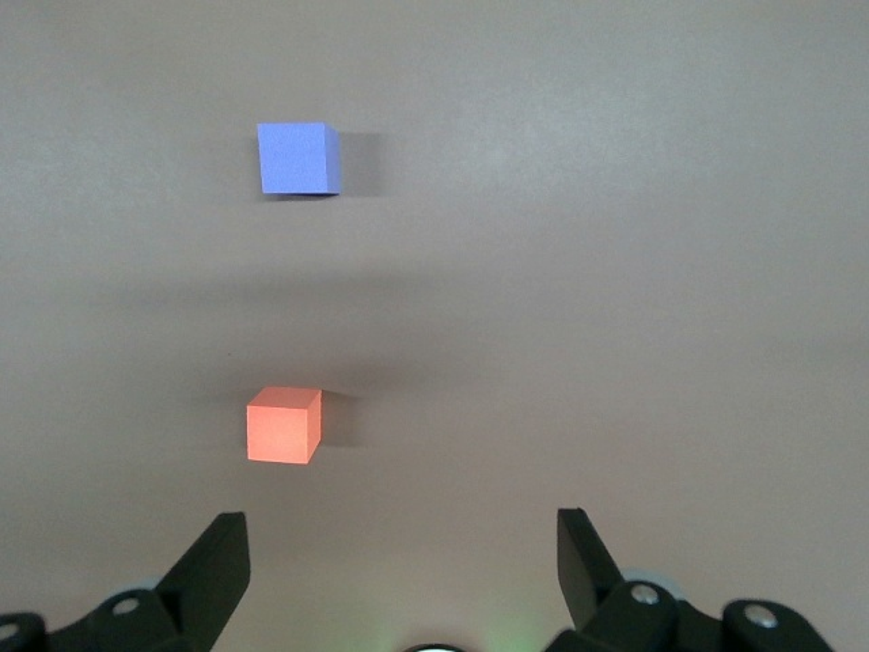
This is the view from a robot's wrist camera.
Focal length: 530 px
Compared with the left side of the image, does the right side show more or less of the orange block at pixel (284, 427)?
less
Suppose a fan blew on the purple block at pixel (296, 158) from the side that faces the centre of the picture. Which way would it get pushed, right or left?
left
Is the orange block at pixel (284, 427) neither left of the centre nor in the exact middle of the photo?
no
